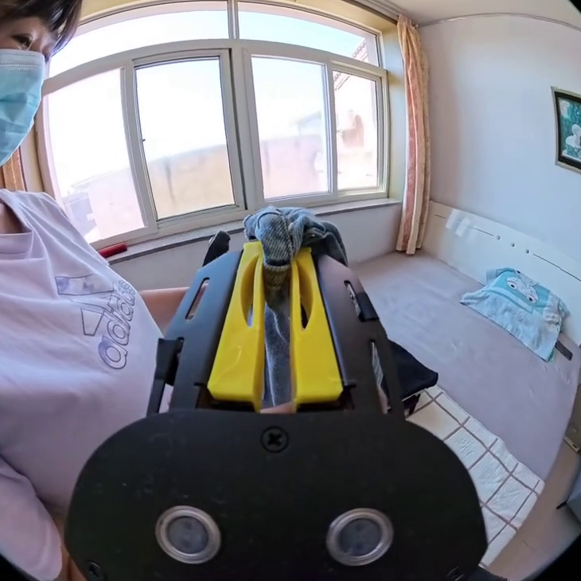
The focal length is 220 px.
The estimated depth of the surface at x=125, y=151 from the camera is 3.2 ft.
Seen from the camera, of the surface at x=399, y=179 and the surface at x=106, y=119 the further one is the surface at x=399, y=179.
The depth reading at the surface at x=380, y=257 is 6.4 ft.
